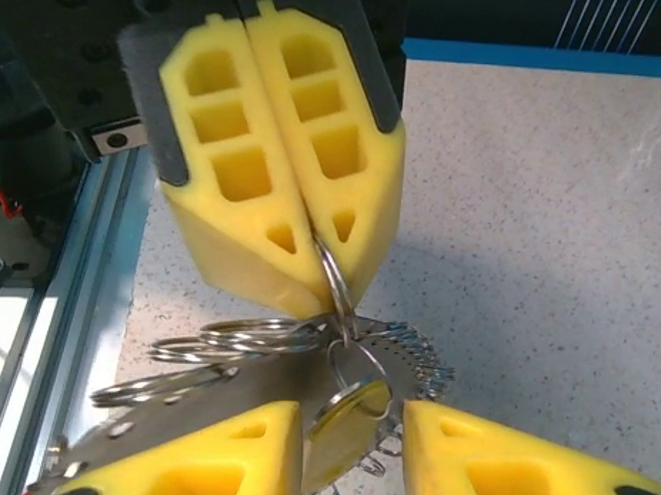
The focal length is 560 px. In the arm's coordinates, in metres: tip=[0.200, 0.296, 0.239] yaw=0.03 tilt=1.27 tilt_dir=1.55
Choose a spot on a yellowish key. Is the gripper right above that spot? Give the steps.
Yellowish key: at (356, 422)
Where the gripper would land: (332, 492)
Offset right in the picture ≈ 0.002 m
Offset up in the picture ≈ 0.009 m
Picture right, in the arm's axes = (cos(yaw), sin(yaw)) = (cos(0.03), sin(0.03)) = (1.000, 0.030)
Picture up, in the arm's axes = (-sin(yaw), cos(yaw)) = (-0.030, 1.000)
Move = offset right · picture right + offset up · picture up = 0.002 · (1.000, 0.030) + 0.009 · (-0.030, 1.000) = (0.002, 0.009) m
New position = tip + move = (0.200, 0.296) + (0.002, 0.009) = (0.202, 0.305) m
Length of the move = √(0.002² + 0.009²) = 0.009 m
Lined up (within 0.02 m)? 0.009 < 0.02, so yes
